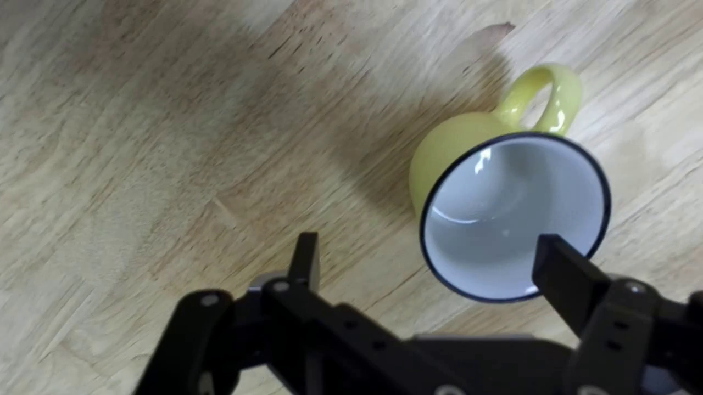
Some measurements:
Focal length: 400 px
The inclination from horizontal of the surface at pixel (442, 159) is 87°.
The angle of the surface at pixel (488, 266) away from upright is 0°.
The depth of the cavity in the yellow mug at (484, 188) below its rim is 8.4 cm.
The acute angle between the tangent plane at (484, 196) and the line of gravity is 81°.
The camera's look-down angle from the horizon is 68°.
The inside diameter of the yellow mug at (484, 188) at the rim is 8.8 cm.
